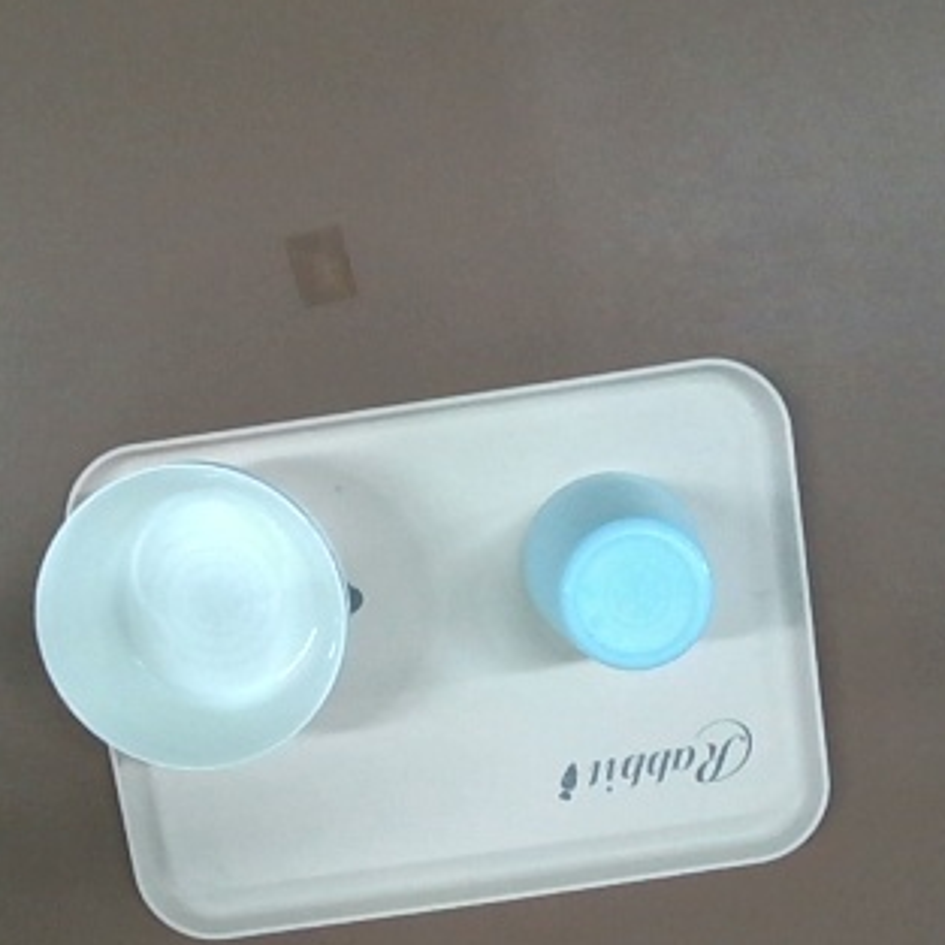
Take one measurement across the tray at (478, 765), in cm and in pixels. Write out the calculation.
Physical size ≈ 22.1 cm
Edge pixels: (421, 405), (495, 901)
Size in pixels = √((495 - 421)² + (901 - 405)²) = 501 px
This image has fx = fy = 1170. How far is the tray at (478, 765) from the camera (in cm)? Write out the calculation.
Distance = focal length × physical size / size in pixels = 1170 × 22.1 / 501 = 51.6 cm
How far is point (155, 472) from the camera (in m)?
0.44
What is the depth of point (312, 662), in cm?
47.6
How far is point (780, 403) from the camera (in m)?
0.48
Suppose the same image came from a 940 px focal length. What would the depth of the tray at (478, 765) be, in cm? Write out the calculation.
Distance = focal length × physical size / size in pixels = 940 × 22.1 / 501 = 41.5 cm
